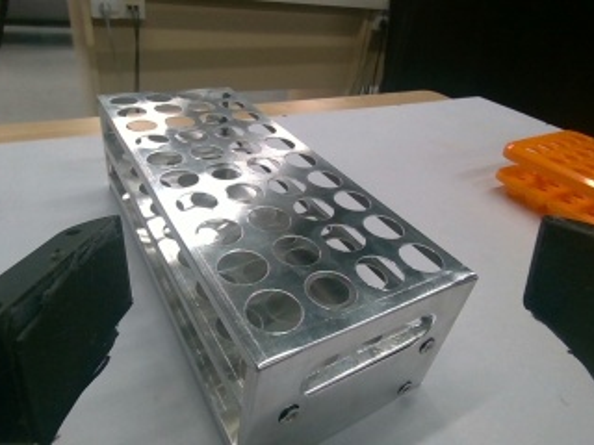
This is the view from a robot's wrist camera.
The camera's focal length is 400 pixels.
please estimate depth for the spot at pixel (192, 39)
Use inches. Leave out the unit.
59.3
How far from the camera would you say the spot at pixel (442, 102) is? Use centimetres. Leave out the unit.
64.2
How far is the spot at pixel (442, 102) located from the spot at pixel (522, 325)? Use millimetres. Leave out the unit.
475
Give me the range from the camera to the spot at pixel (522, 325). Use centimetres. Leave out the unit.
25.1
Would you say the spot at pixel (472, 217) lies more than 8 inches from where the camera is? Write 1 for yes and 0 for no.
1
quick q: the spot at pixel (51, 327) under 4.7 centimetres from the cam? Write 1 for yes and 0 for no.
0
